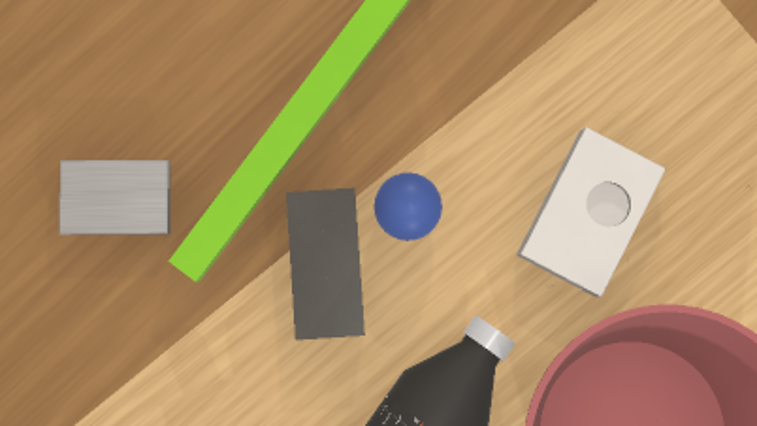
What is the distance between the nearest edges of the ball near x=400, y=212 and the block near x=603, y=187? About 55 mm.
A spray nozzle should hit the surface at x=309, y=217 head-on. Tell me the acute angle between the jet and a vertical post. About 0 degrees.
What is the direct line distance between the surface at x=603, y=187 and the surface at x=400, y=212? About 134 mm.
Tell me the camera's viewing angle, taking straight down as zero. About 4 degrees.
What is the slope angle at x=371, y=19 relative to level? About 0 degrees.
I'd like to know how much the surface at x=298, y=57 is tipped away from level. About 0 degrees.
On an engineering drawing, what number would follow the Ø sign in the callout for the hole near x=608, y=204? About 28 mm.
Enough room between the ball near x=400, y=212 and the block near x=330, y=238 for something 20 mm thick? Nope.
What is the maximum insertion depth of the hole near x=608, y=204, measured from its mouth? About 7 mm.
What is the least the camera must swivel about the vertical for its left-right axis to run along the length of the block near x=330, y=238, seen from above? About 86 degrees.
